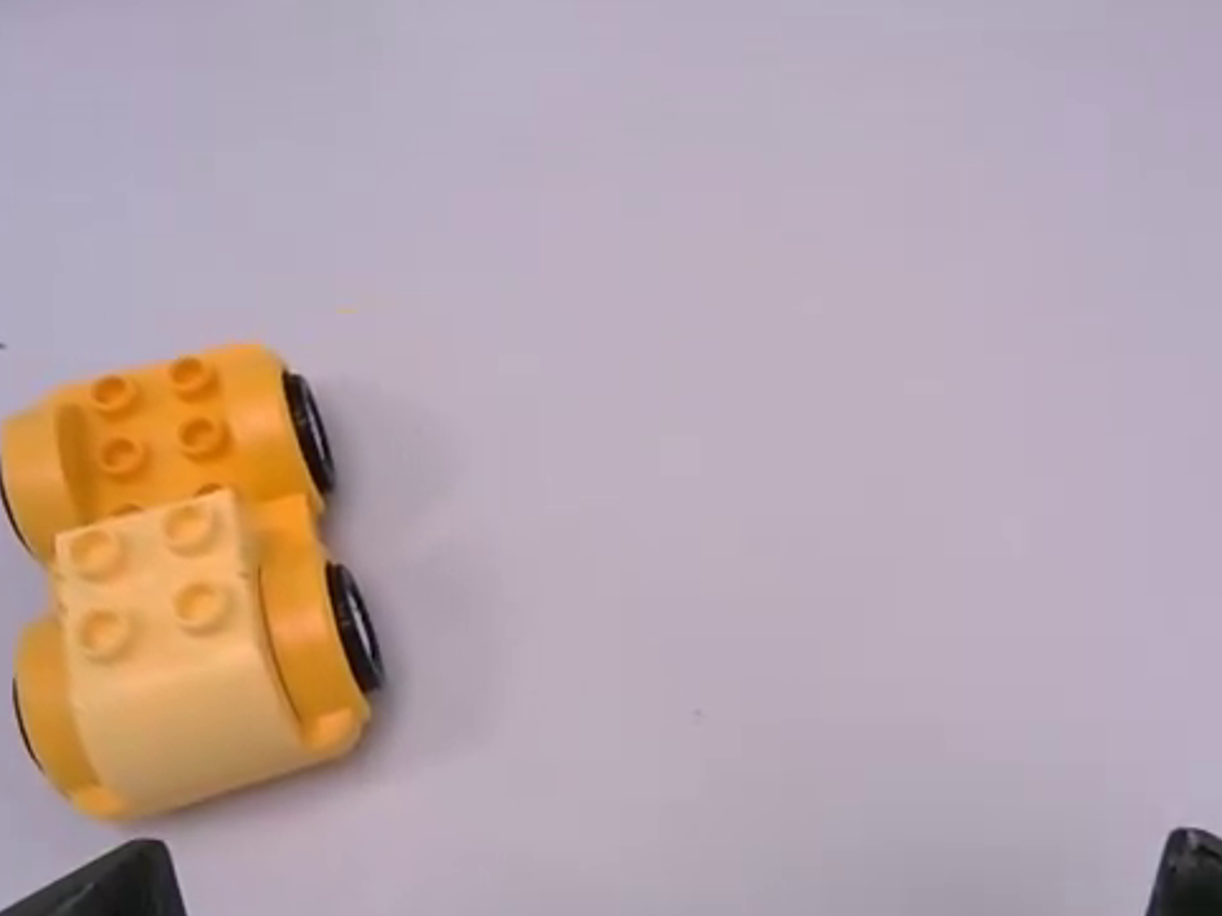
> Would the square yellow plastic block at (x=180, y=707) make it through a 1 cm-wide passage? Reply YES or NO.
NO
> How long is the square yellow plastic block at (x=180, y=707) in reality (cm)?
5
